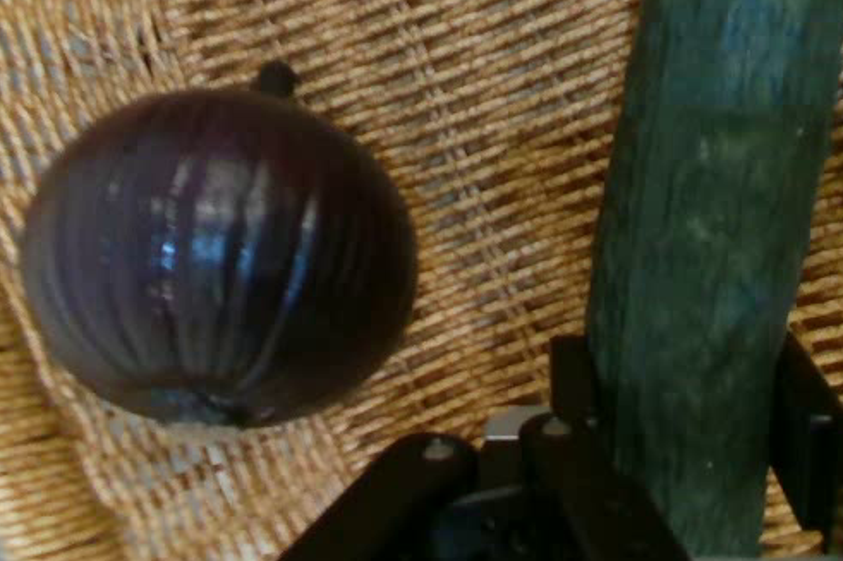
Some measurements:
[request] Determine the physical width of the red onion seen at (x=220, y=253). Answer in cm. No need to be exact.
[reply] 8 centimetres
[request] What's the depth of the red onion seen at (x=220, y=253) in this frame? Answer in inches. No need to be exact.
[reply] 8 inches
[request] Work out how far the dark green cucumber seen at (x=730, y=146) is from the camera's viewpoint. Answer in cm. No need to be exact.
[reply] 18 centimetres
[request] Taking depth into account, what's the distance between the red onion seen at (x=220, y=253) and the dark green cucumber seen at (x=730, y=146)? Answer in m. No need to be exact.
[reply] 0.09 metres
